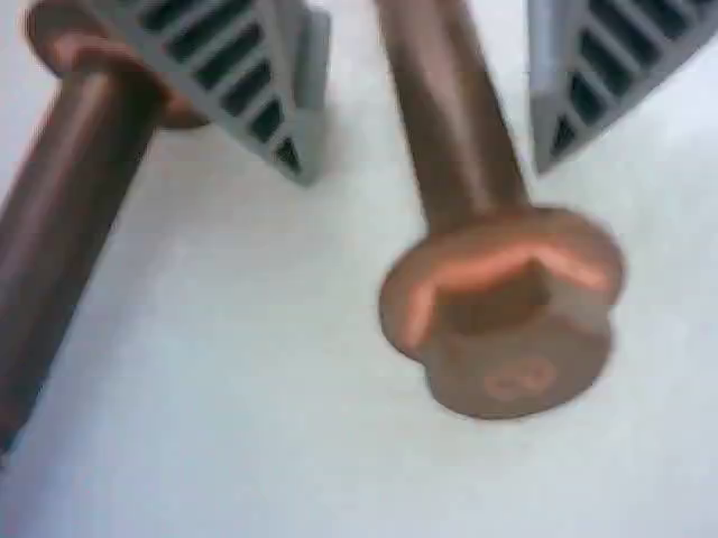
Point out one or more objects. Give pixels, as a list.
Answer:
- white paper (281, 447)
- bolt (499, 304)

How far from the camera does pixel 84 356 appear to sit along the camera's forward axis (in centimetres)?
13.7

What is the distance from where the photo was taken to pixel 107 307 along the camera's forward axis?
12.9cm

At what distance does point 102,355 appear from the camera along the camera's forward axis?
0.447 ft
